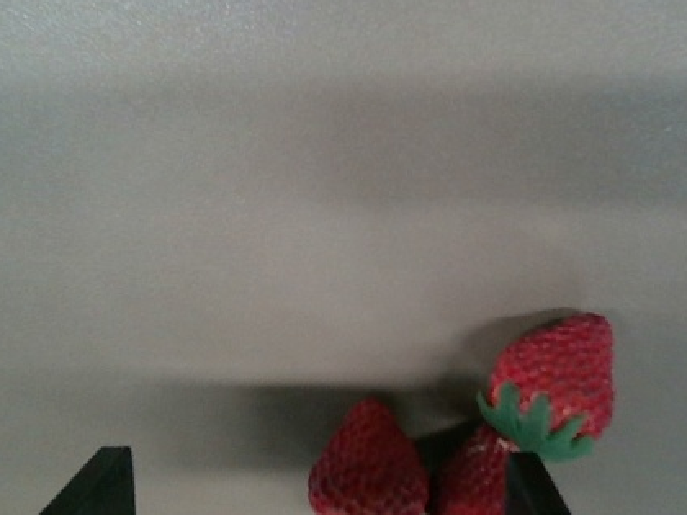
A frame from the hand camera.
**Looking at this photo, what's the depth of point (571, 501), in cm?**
~19.2 cm

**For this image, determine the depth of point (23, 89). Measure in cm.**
~16.4 cm

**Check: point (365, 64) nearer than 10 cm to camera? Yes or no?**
no

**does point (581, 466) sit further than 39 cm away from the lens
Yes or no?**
no

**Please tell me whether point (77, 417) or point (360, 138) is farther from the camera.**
point (77, 417)

